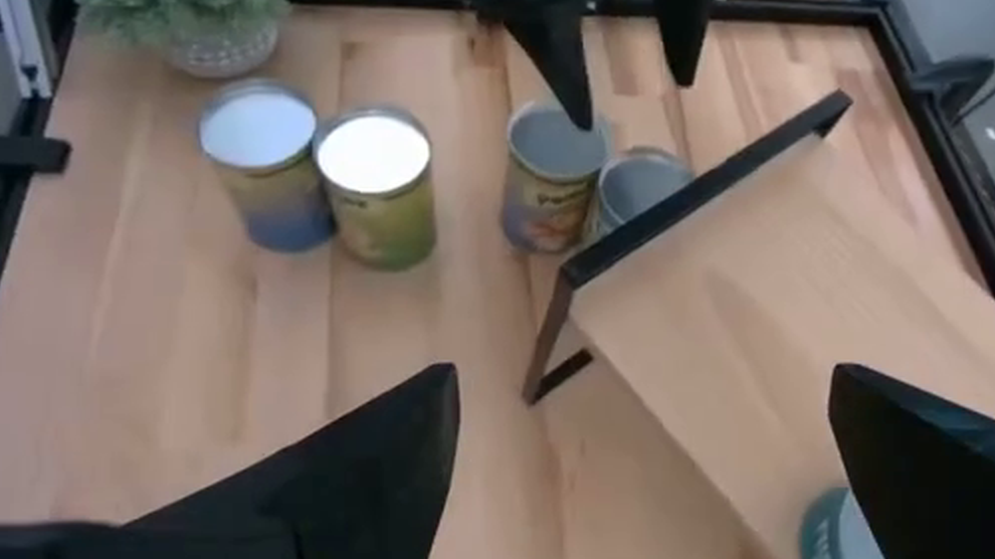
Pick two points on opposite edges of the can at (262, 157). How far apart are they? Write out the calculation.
True size ≈ 10.9 cm
Endpoints: (249, 80), (278, 248)
Size in pixels = √((278 - 249)² + (248 - 80)²) = 170 px
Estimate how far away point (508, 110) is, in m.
0.540
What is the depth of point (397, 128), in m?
0.392
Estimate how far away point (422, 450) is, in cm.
8.6
